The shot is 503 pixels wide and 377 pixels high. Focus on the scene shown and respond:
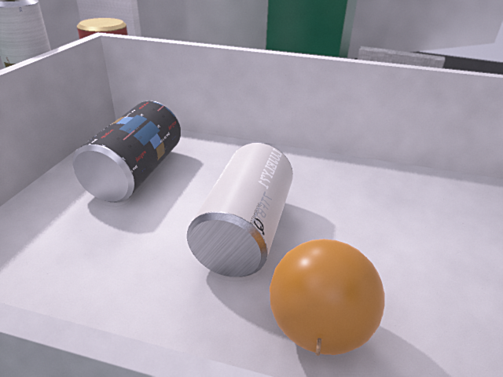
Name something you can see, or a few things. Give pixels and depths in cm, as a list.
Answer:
- can [126,151]: 37.0 cm

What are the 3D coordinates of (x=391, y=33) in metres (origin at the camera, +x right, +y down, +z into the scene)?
(1.410, -1.568, 3.901)

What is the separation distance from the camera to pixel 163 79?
19.79 inches

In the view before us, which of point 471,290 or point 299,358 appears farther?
point 471,290

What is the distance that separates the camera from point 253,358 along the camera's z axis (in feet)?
0.853

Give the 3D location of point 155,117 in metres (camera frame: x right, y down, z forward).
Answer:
(-0.106, -0.079, 0.426)

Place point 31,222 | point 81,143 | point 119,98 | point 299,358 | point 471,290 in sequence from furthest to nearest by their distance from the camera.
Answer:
point 119,98, point 81,143, point 31,222, point 471,290, point 299,358

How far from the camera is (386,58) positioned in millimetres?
2359

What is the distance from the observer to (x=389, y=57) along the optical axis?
7.712 ft

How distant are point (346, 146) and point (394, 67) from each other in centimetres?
10.9

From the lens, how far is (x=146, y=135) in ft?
1.317

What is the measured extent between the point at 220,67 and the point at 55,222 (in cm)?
25.7

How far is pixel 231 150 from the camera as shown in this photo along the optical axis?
0.495 metres

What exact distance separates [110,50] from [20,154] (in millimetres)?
184

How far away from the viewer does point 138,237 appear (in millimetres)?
355

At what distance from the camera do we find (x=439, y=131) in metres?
0.447

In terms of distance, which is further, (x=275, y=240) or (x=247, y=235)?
(x=275, y=240)

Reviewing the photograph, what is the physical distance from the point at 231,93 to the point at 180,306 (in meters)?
0.289
